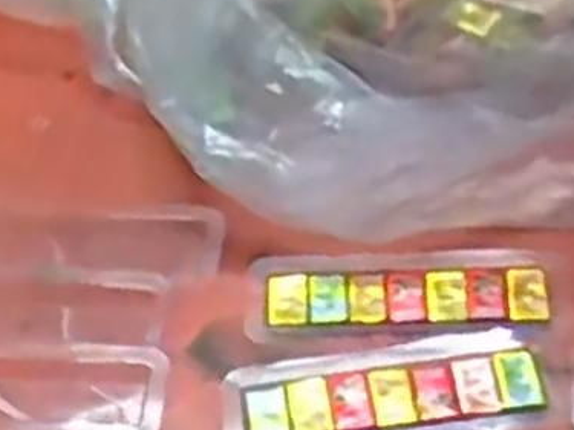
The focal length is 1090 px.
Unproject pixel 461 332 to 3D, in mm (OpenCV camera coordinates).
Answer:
(73, 50, 456)

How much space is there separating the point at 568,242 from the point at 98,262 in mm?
215

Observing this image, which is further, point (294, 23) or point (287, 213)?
point (294, 23)

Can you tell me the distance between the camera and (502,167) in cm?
51.0

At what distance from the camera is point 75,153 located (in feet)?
1.821

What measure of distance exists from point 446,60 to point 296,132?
8.0cm

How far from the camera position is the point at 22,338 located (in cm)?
48.0

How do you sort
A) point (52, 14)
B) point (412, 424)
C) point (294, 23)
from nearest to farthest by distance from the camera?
point (412, 424) → point (294, 23) → point (52, 14)

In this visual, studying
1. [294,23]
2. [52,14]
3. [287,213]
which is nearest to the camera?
[287,213]

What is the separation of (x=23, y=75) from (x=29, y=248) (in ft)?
0.400

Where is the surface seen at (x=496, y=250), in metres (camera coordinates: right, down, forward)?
(0.094, 0.016, 0.491)

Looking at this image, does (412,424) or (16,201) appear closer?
(412,424)

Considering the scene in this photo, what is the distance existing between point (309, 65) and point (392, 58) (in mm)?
42

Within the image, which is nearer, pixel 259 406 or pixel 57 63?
pixel 259 406

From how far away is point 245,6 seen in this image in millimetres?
539

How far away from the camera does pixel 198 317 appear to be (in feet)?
1.574

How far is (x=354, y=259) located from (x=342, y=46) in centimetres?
11.6

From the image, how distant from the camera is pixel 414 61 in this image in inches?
20.98

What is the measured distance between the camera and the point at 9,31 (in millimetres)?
613

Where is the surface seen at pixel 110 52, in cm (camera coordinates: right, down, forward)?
(-9.2, -8.4, 57.0)

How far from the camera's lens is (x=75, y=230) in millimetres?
523

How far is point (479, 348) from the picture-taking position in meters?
0.452

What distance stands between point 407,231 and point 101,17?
0.691 feet
